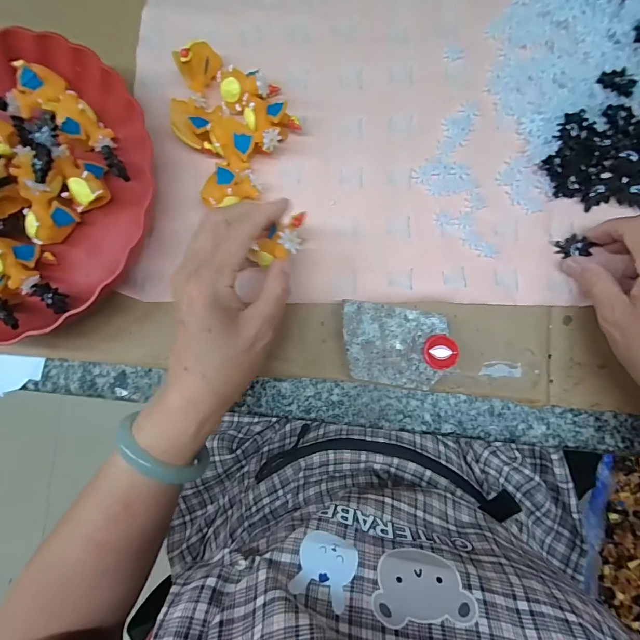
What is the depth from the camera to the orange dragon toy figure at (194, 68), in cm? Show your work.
Edge pixels: (177, 50), (204, 94)
Physical size across the view: about 4.2 cm
Apparent size = sqrt((204 - 177)^2 + (94 - 50)^2) = 52 px
Focal length: about 370 px
Distance from the camera = focal length * physical size / apparent size = 370 * 4.2 / 52 = 29.9 cm
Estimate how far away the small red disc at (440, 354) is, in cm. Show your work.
Edge pixels: (441, 334), (441, 371)
Physical size across the view: about 2.8 cm
Apparent size = 371 - 334 = 37 px
Distance from the camera = focal length * physical size / apparent size = 370 * 2.8 / 37 = 28.0 cm
